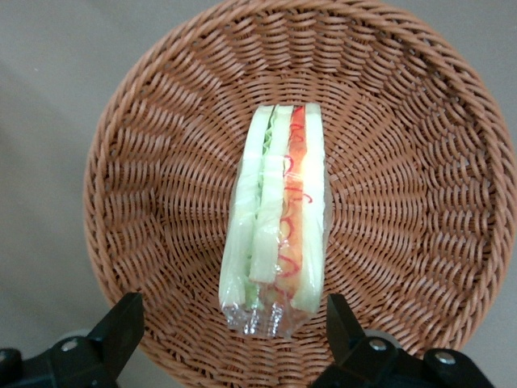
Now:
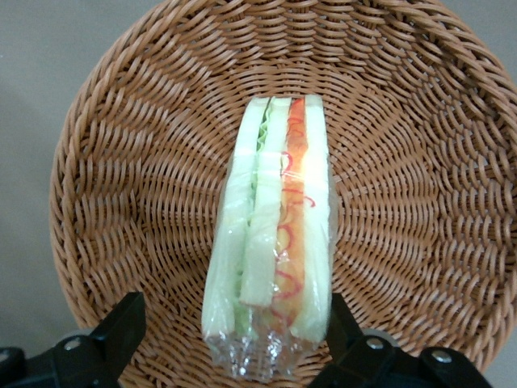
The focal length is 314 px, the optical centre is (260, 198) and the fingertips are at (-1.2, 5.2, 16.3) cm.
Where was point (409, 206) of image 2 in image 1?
[400, 202]
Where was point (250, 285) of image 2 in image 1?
[258, 266]
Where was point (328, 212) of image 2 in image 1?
[323, 207]
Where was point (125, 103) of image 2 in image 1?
[147, 111]
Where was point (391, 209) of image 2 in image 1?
[383, 205]
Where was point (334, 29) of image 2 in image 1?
[332, 44]
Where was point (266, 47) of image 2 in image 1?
[270, 60]
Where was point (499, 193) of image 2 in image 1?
[478, 190]
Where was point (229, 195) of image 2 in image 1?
[239, 193]
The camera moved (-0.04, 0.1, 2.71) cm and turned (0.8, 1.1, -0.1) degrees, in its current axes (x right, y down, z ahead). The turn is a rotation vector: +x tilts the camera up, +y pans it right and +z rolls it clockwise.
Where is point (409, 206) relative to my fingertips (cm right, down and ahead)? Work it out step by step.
In image 1: (400, 202)
Lens distortion: small
Corrected for the turn = (400, 202) rotated by (-0.8, -1.1, 0.1) degrees = (393, 207)
Parallax in x = 393 - 409 = -16 px
Pixels from centre = 393 - 260 = 133 px
Depth = (focal length * move right - pixels from centre * move ahead) / parallax = (314 * (-0.04) - 133 * 2.71) / (-16) = (-12.56 - 360.43) / (-16) = -372.99 / (-16) = 23.3 cm
Right of the camera = (x - centre x) * depth / focal length = (409 - 260) * 23.3 / 314 = 11.1 cm
Down from the camera = (y - centre y) * depth / focal length = (206 - 198) * 23.3 / 314 = 0.6 cm
From the fingertips = (right, down, depth) - fingertips = (11.1, 0.6, 23.3) - (-1.2, 5.2, 16.3) = (12.3, -4.6, 7.0) cm
Between the fingers? no
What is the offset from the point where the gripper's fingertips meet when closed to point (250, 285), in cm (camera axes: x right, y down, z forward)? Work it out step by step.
In image 1: (258, 266)
Lens distortion: small, but the parallax is too slight for a reliable depth
Depth by eye: about 11.9 cm
Right of the camera = (x - centre x) * depth / focal length = (250 - 260) * 11.9 / 314 = -0.4 cm
Down from the camera = (y - centre y) * depth / focal length = (285 - 198) * 11.9 / 314 = 3.3 cm
From the fingertips = (right, down, depth) - fingertips = (-0.4, 3.3, 11.9) - (-1.2, 5.2, 16.3) = (0.8, -1.9, -4.4) cm
Between the fingers? no
